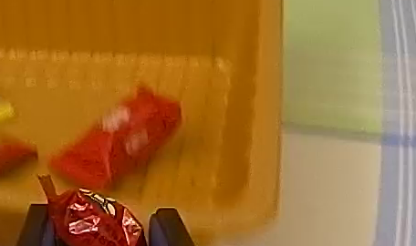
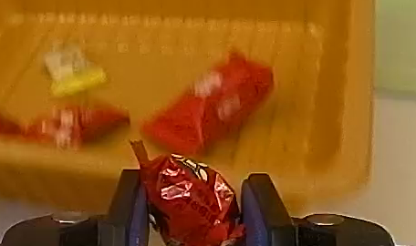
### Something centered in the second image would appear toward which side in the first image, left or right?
Left

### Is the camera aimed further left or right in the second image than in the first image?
Left

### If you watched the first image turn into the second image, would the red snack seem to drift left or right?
Right

